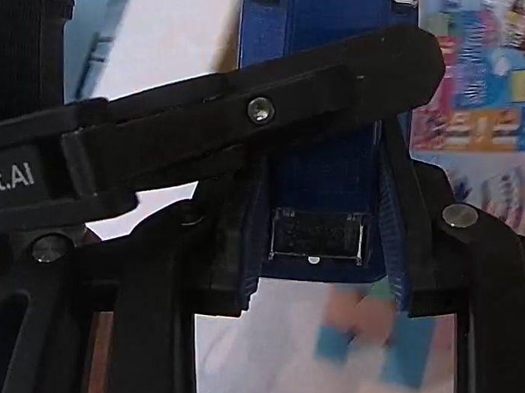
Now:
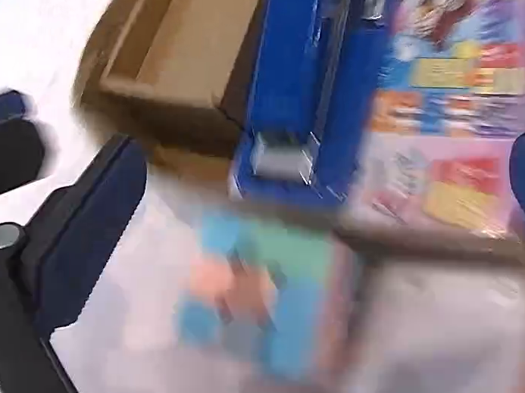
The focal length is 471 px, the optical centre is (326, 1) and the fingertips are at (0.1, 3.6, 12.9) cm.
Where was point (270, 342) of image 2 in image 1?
[394, 356]
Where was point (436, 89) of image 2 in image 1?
out of view
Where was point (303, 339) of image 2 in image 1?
[421, 353]
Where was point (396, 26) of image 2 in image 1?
[489, 36]
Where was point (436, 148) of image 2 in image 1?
out of view
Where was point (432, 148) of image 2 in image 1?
out of view
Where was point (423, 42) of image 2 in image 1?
[517, 51]
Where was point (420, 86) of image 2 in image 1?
[517, 101]
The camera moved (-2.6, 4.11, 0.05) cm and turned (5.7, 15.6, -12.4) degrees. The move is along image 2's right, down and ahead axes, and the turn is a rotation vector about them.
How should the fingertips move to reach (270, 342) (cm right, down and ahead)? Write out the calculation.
In image 1: (394, 356)
Lens distortion: too large to triangulate
Estimated depth: about 14.2 cm
Right of the camera: about -2.1 cm
Down from the camera: about 12.8 cm
From the fingertips = (right, down, depth) - fingertips = (-2.1, 12.8, 14.2) - (0.1, 3.6, 12.9) = (-2.2, 9.2, 1.3) cm
Between the fingers? no
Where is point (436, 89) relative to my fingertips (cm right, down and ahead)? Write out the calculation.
In image 1: out of view, so can't triangulate
Estimated depth: about 19.5 cm
Right of the camera: about 4.7 cm
Down from the camera: about 3.8 cm
From the fingertips = (right, down, depth) - fingertips = (4.7, 3.8, 19.5) - (0.1, 3.6, 12.9) = (4.6, 0.2, 6.6) cm
Between the fingers? no
